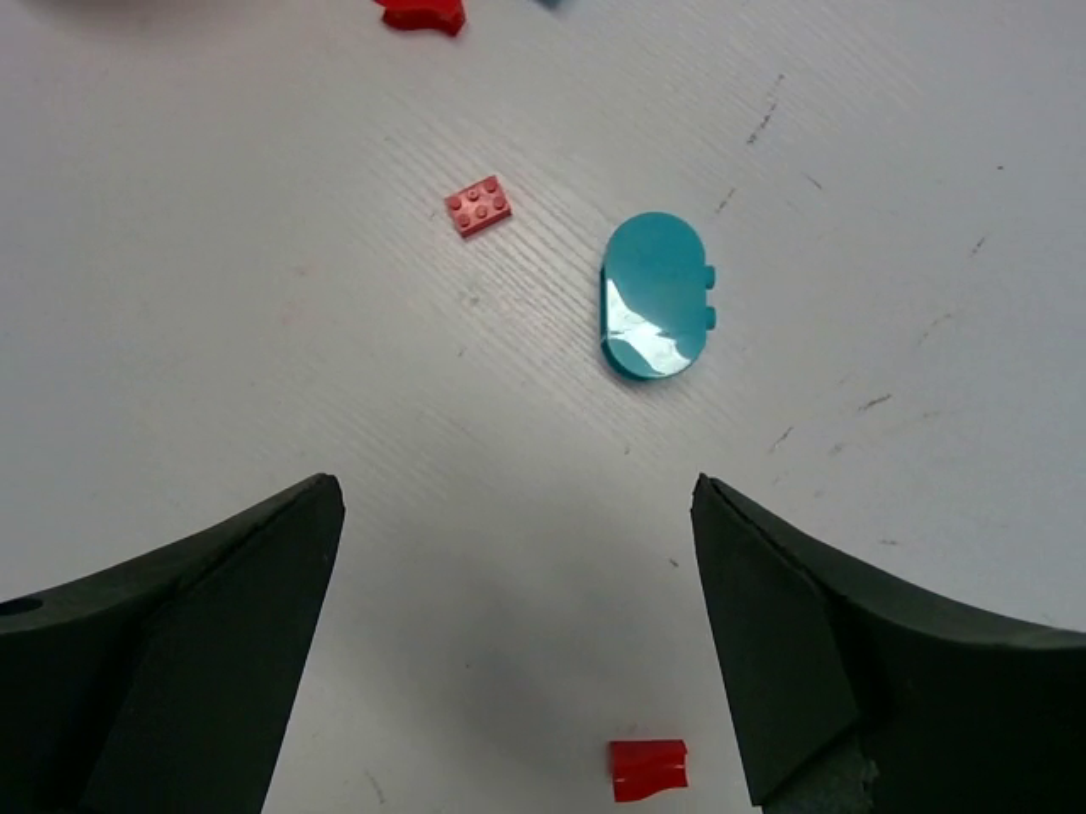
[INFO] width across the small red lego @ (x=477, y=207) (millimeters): 23
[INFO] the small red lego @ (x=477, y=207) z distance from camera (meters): 0.274
